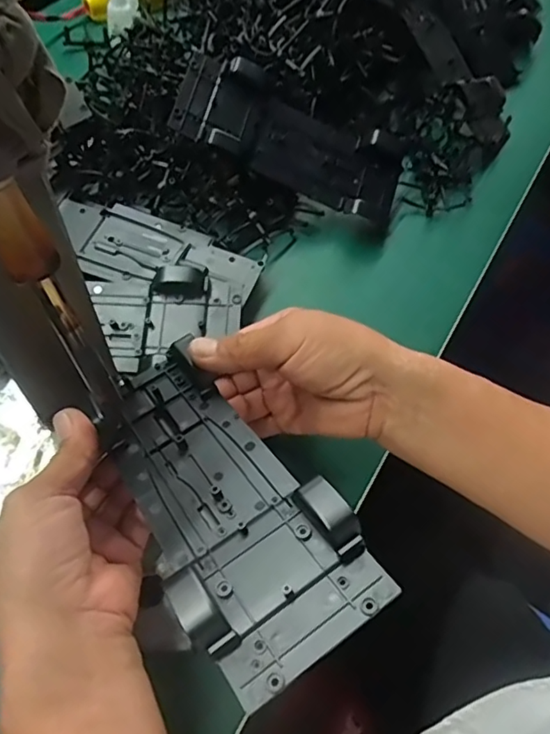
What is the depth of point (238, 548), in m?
0.254
